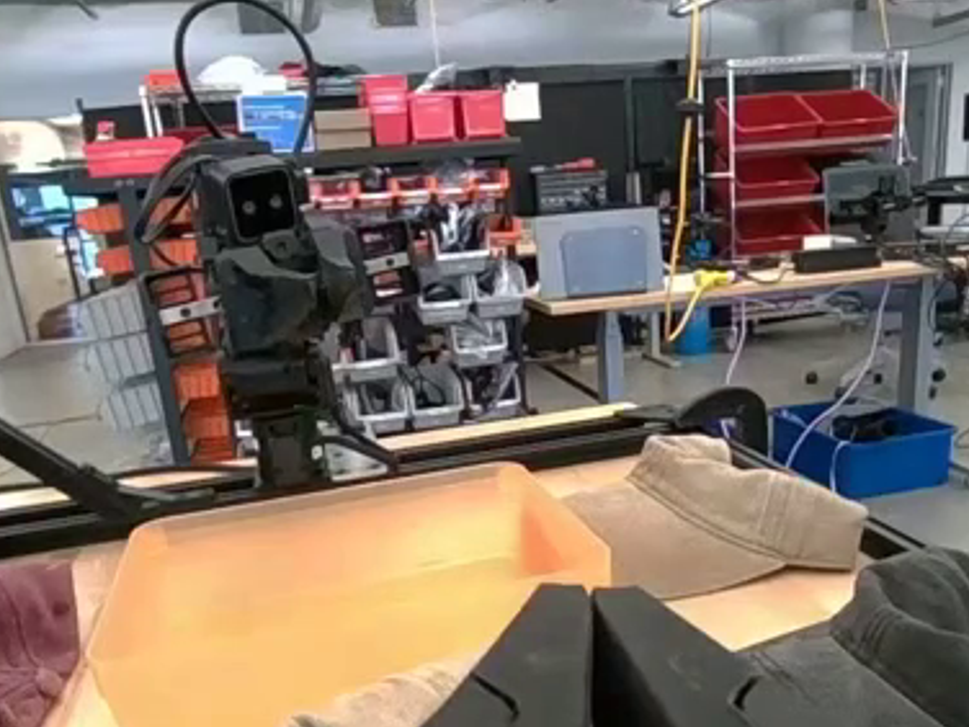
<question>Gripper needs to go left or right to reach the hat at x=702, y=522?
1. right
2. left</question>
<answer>1.</answer>
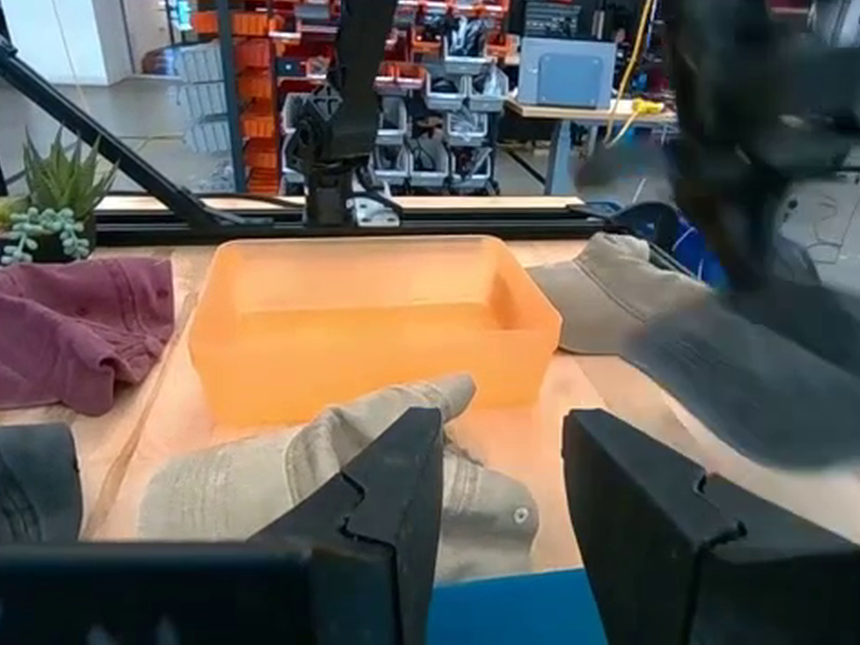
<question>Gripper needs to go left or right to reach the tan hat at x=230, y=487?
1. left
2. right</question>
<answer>1.</answer>
